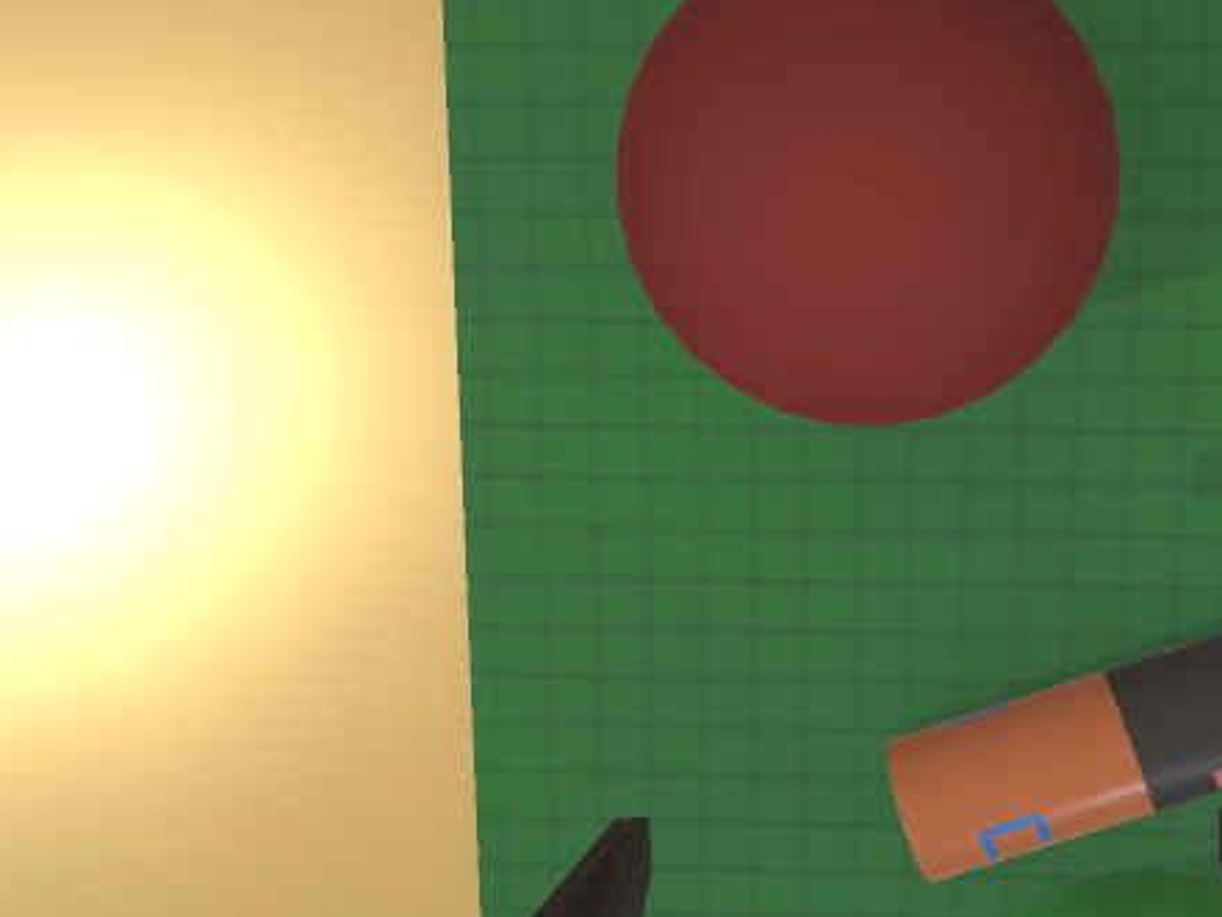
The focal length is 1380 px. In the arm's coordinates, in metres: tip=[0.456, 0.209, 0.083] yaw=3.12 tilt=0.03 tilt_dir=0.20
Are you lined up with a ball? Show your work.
Ball: at (868, 173)
Where the gripper would land: (909, 584)
Offset right in the picture ≈ -0.005 m
Offset up in the picture ≈ 0.068 m
Picture right, in the arm's axes = (cos(yaw), sin(yaw)) = (cos(3.12), sin(3.12)) = (-1.000, 0.022)
Picture up, in the arm's axes = (-sin(yaw), cos(yaw)) = (-0.022, -1.000)
Move = offset right × picture right + offset up × picture up = -0.005 × (-1.000, 0.022) + 0.068 × (-0.022, -1.000) = (0.004, -0.068) m
Goal = tip + move = (0.456, 0.209) + (0.004, -0.068) = (0.460, 0.141) m
Distance to move = √(0.004² + (-0.068)²) = 0.068 m
Lined up (within 0.02 m)? 0.068 ≥ 0.02, so no
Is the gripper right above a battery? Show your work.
Battery: at (1137, 738)
Where the gripper would land: (909, 584)
Offset right in the picture ≈ 0.030 m
Offset up in the picture ≈ -0.016 m
Picture right, in the arm's axes = (cos(yaw), sin(yaw)) = (cos(3.12), sin(3.12)) = (-1.000, 0.022)
Picture up, in the arm's axes = (-sin(yaw), cos(yaw)) = (-0.022, -1.000)
Move = offset right × picture right + offset up × picture up = 0.030 × (-1.000, 0.022) + (-0.016) × (-0.022, -1.000) = (-0.030, 0.017) m
Goal = tip + move = (0.456, 0.209) + (-0.030, 0.017) = (0.426, 0.226) m
Distance to move = √((-0.030)² + 0.017²) = 0.034 m
Lined up (within 0.02 m)? 0.034 ≥ 0.02, so no
